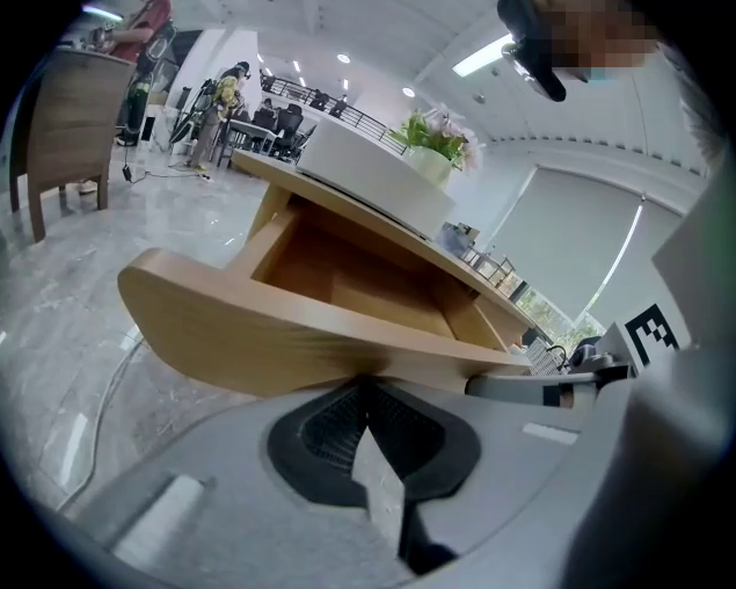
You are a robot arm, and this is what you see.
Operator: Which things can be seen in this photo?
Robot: The view includes a gripper, an open wooden drawer, a vase of flowers, chairs, people, window blinds, ceiling lights, a cable and a black-and-white marker.
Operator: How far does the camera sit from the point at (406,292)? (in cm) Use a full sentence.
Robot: From the look of it, the point at (406,292) is 32.3 cm from the camera.
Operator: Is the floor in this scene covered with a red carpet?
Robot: No, the floor is a shiny grey surface with a marble-like pattern.
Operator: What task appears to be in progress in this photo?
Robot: The gripper appears to be opening or closing a wooden drawer.
